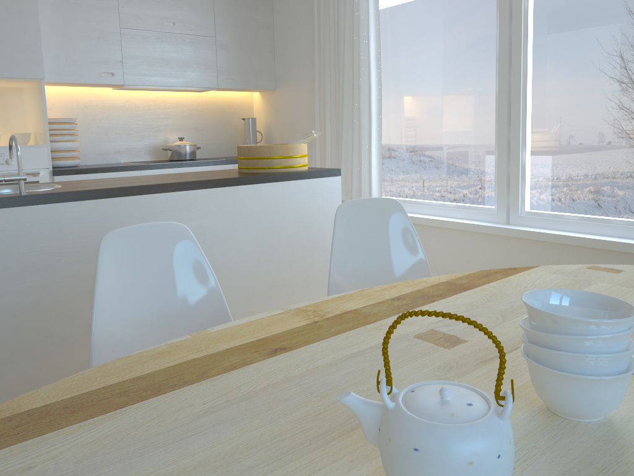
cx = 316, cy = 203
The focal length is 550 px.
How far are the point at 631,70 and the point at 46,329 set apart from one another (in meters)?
2.95

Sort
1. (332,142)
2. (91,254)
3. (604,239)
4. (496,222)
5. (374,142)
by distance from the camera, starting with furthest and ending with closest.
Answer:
(332,142) → (374,142) → (496,222) → (604,239) → (91,254)

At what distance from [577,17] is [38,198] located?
2.80m

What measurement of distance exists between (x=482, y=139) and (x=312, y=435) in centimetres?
305

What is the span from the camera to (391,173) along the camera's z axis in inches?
163

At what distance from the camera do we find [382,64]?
13.4 ft

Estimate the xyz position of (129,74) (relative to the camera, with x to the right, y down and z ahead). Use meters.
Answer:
(-1.42, -0.98, 4.15)

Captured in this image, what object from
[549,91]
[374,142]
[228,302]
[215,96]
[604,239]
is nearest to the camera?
[228,302]

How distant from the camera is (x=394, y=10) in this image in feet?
13.0

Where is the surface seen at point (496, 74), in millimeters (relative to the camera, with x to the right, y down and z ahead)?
(1105, -790, 3367)

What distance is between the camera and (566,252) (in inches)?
121

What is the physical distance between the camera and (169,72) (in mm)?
4352

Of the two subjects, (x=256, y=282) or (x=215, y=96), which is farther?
(x=215, y=96)

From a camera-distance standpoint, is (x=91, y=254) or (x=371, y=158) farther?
(x=371, y=158)

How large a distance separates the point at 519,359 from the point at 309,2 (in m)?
4.07

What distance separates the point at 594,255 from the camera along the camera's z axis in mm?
2947

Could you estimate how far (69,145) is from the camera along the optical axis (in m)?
4.02

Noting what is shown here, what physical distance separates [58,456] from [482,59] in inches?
130

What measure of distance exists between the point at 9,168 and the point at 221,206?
189 centimetres

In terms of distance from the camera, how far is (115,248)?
1470 mm

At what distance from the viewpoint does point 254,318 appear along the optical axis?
48.6 inches

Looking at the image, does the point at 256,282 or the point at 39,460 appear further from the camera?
the point at 256,282

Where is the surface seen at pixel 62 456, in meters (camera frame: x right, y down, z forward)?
(-0.33, 0.33, 0.71)
